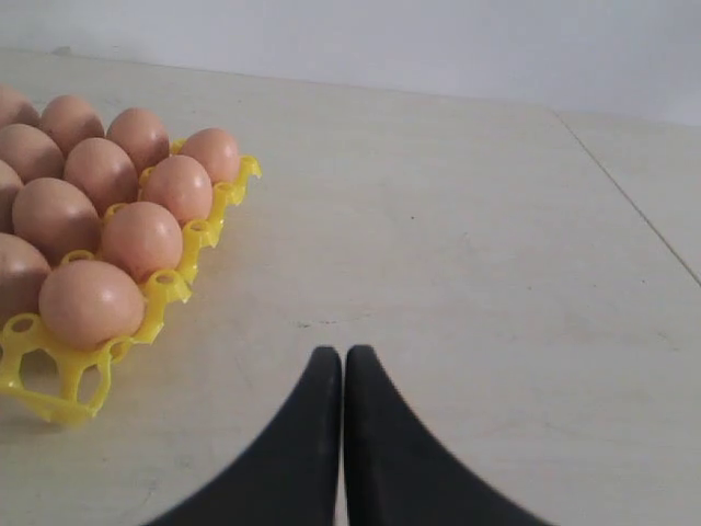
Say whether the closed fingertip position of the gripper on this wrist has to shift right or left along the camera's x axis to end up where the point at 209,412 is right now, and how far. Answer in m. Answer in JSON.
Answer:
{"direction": "left", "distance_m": 0.071}

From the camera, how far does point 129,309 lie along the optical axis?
0.270m

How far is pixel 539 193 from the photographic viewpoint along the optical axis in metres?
0.510

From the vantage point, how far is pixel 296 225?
0.417m

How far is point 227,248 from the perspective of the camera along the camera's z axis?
0.384 m

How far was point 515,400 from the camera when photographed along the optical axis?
12.34 inches

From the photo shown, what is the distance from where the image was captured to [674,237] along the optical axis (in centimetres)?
48.2

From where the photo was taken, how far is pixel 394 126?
582 millimetres

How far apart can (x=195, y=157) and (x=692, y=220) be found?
1.476ft

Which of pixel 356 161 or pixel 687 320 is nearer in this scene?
pixel 687 320

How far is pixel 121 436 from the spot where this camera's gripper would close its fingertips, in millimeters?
190

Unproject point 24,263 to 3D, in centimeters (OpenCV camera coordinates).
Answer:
(-16.3, 1.1, 27.5)

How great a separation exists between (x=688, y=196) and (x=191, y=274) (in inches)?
19.51

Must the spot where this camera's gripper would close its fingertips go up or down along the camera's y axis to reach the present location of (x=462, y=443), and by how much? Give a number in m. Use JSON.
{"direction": "down", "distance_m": 0.075}

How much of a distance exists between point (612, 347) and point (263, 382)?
9.04 inches

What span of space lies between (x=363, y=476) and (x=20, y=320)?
0.247 m

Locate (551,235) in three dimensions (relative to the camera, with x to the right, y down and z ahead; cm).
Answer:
(17.0, -0.5, 45.7)

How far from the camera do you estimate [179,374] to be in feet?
0.969

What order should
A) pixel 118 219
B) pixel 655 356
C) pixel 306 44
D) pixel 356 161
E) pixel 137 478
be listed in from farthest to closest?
pixel 306 44 → pixel 356 161 → pixel 655 356 → pixel 118 219 → pixel 137 478

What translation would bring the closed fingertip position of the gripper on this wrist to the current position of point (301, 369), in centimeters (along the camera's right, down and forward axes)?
(-2.6, 4.2, 18.9)

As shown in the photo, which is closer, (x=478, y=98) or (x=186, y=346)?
(x=186, y=346)

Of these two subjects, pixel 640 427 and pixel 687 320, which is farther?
pixel 687 320

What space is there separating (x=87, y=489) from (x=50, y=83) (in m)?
0.443

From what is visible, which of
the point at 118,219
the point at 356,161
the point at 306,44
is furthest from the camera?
the point at 306,44

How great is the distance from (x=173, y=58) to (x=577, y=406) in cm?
54.6

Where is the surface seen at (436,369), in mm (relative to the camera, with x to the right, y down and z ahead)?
(52, 77, 323)

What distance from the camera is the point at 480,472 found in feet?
0.899
